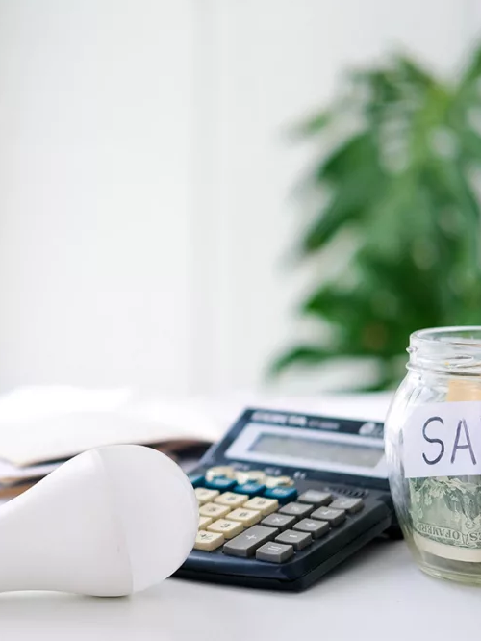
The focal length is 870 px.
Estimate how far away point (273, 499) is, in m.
0.553
